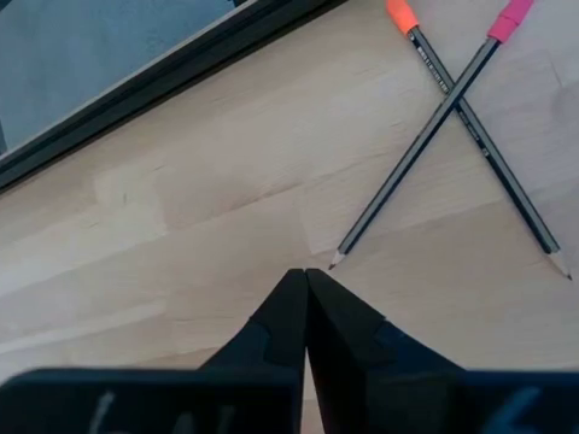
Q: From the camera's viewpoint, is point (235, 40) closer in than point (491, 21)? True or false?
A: False.
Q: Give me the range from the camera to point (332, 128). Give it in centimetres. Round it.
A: ~25 centimetres.
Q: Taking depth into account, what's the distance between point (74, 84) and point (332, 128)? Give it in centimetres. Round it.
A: ~147 centimetres.
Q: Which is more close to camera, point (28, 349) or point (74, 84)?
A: Point (28, 349).
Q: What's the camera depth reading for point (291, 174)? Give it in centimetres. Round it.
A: ~26 centimetres.
